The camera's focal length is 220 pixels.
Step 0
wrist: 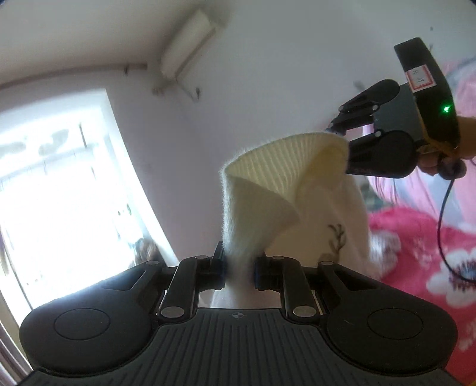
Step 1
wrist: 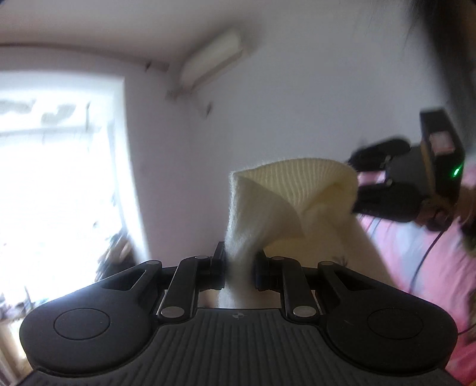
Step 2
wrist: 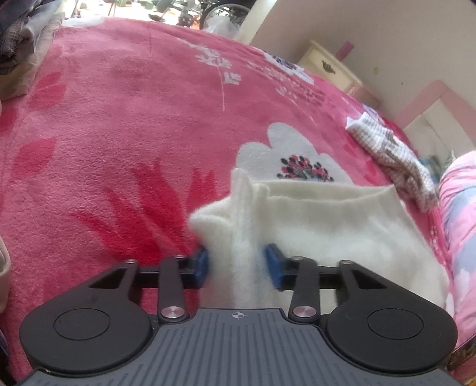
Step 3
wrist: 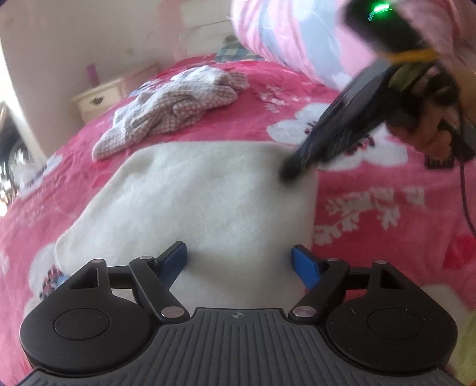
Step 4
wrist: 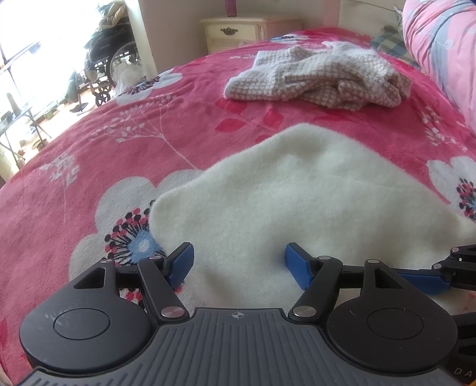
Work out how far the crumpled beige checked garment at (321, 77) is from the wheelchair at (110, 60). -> 181 centimetres.
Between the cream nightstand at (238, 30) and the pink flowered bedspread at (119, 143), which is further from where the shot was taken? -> The cream nightstand.
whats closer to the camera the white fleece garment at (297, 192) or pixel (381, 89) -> The white fleece garment at (297, 192).
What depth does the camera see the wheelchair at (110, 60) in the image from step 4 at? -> 135 centimetres.
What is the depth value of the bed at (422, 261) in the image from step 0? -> 48 centimetres.
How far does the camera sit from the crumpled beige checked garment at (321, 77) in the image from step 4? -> 35 centimetres.
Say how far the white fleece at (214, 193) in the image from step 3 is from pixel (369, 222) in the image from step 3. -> 18 centimetres.
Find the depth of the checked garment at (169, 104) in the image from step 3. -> 45 centimetres.
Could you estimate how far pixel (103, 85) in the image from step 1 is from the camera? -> 159 centimetres.
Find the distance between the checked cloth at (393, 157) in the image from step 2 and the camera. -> 49 centimetres.
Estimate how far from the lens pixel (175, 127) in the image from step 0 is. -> 197 centimetres.
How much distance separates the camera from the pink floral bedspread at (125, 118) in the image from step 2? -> 20 centimetres.
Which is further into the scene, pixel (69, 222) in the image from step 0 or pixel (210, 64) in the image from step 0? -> Pixel (69, 222) in the image from step 0.
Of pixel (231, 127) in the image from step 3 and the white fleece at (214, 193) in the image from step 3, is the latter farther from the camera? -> No.
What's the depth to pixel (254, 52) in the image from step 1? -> 162 centimetres.
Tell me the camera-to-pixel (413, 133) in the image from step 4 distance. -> 32 centimetres.
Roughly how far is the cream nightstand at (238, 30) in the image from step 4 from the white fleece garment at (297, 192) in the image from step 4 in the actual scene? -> 124 centimetres.
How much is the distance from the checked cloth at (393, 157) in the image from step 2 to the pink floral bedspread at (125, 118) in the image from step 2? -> 61 centimetres.
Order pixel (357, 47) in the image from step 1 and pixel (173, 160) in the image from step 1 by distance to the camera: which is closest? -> Pixel (357, 47) in the image from step 1.
